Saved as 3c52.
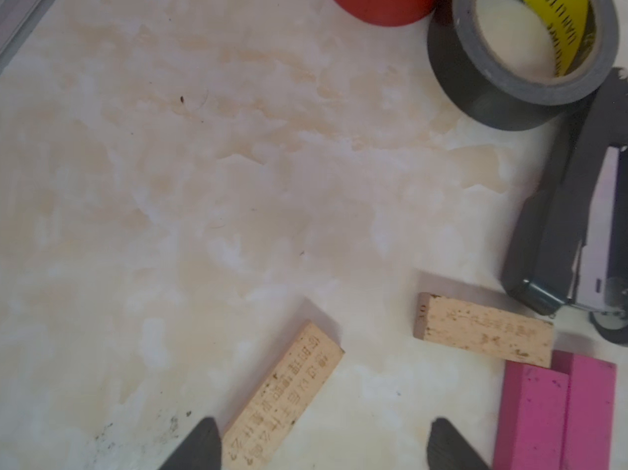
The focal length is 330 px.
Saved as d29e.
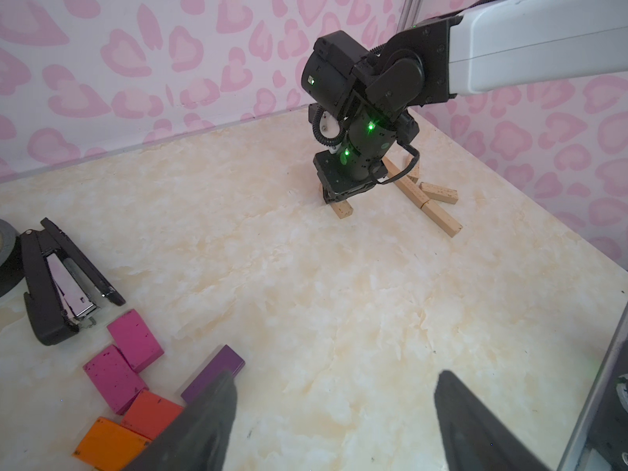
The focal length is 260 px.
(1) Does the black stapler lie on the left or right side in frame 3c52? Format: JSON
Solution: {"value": "right"}
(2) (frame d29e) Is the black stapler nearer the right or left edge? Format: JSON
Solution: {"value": "left"}
